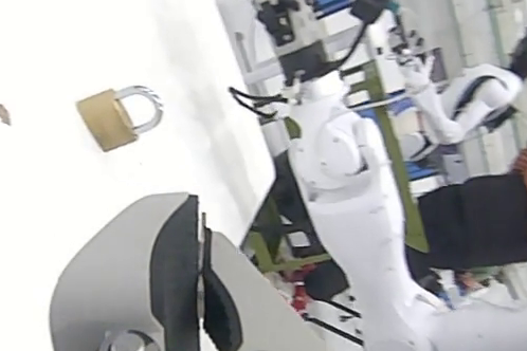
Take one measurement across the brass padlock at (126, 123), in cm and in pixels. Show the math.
True span ~ 4.2 cm
Opposite edges: (113, 90), (134, 142)
Span in pixels = sqrt((134 - 113)**2 + (142 - 90)**2) = 56 px
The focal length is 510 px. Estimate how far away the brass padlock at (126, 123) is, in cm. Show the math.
Distance = focal length * true span / span in pixels = 510 * 4.2 / 56 = 38.2 cm
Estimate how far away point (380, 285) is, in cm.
66.8
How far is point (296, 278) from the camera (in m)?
2.586
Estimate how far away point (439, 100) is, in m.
2.576
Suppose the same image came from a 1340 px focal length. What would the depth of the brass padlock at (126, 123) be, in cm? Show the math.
Distance = focal length * true span / span in pixels = 1340 * 4.2 / 56 = 100.5 cm
